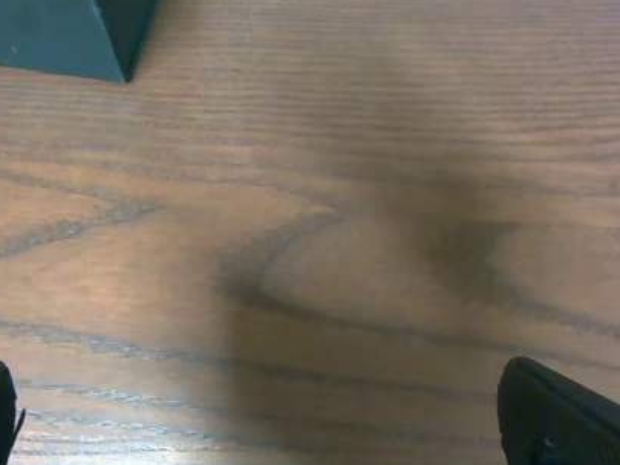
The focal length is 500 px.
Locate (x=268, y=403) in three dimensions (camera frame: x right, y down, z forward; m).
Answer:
(-0.017, 0.066, 0.194)

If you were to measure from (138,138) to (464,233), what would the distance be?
0.156 m

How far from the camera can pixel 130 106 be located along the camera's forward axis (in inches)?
9.27

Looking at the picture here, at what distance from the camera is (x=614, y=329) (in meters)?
0.219

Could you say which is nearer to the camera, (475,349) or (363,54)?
(475,349)

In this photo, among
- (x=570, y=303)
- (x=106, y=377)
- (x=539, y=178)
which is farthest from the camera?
(x=539, y=178)

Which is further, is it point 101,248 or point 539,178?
point 539,178

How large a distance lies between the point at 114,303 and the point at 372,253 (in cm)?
11.2

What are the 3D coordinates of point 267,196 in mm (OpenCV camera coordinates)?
(-20, -16, 225)

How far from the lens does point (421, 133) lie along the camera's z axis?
24.4 cm

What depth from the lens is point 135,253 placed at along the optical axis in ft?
0.689

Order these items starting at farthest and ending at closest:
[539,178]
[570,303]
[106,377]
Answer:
[539,178], [570,303], [106,377]

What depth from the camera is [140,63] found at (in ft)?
0.802

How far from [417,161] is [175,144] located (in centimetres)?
11.4

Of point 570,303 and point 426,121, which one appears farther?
point 426,121

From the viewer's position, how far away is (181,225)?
8.51 inches

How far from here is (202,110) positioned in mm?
238

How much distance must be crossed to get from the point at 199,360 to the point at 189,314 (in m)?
0.019

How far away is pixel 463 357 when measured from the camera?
0.209 meters

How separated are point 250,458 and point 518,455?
0.121 m

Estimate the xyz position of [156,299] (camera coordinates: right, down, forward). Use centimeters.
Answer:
(-6.5, 2.8, 20.4)

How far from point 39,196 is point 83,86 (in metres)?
0.063

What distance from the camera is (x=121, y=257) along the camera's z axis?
0.684ft
